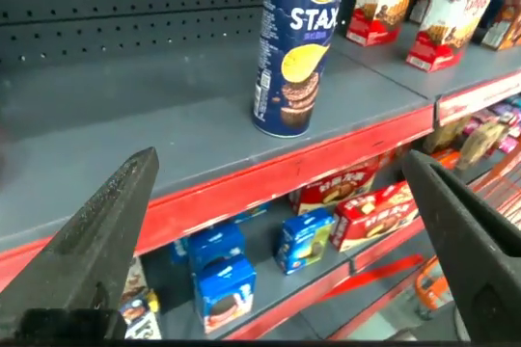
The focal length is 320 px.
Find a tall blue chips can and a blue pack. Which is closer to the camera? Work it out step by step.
Tall blue chips can: pixel (298, 24), depth ≈ 25.7 cm
Blue pack: pixel (307, 229), depth ≈ 60.2 cm
Comparison: 25.7 < 60.2
Closer: tall blue chips can
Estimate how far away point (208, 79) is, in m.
0.416
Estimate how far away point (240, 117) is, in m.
0.354
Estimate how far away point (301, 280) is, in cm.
65.7
